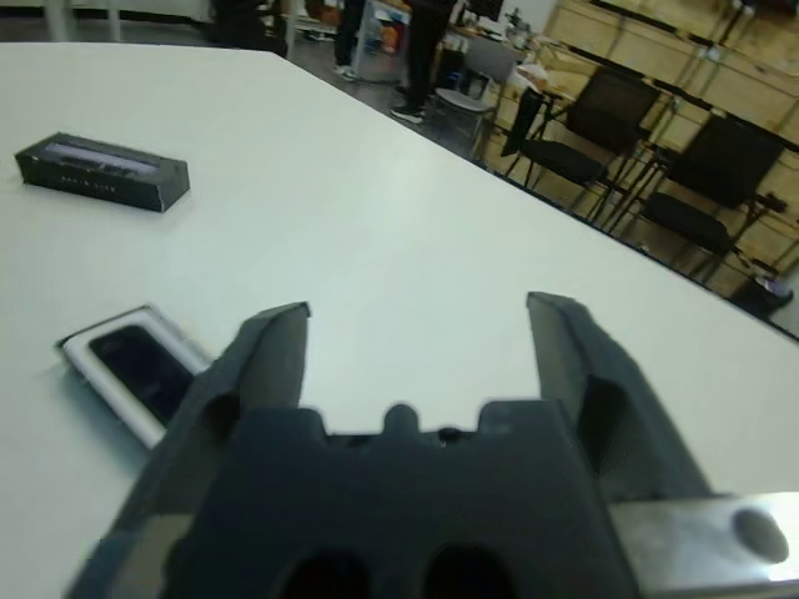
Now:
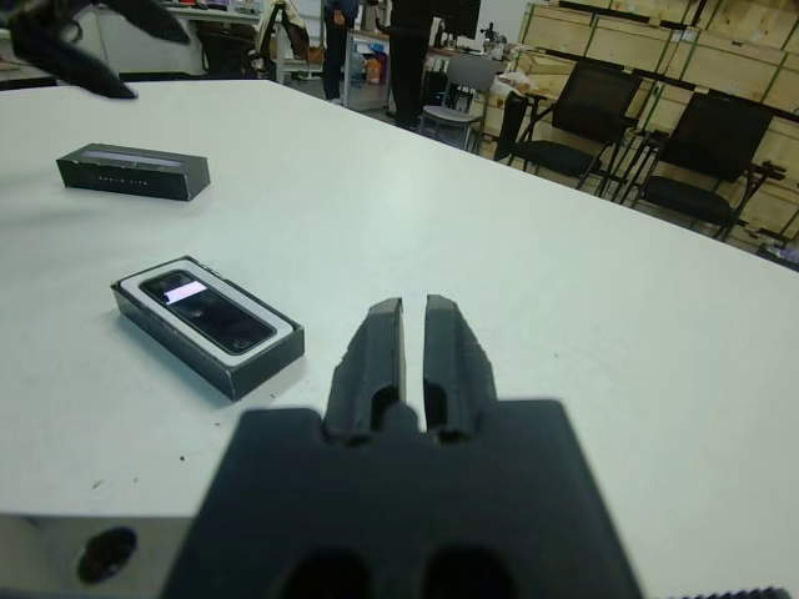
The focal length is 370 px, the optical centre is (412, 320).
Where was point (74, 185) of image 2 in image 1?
[33, 182]
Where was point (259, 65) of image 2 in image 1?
[268, 22]
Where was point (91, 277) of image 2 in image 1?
[38, 314]
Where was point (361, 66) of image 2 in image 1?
[377, 33]
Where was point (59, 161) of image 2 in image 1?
[17, 155]
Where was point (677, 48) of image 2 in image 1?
[700, 64]
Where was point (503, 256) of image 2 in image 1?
[499, 309]
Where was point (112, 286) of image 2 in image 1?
[57, 345]
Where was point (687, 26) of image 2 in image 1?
[713, 44]
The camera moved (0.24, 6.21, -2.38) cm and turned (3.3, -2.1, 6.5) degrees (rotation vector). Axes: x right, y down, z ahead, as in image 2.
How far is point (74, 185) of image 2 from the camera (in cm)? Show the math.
In image 1: (33, 182)
Lens distortion: too large to triangulate
Depth ≈ 32.9 cm
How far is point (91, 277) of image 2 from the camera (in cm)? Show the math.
In image 1: (38, 314)
Lens distortion: too large to triangulate
Depth ≈ 24.6 cm
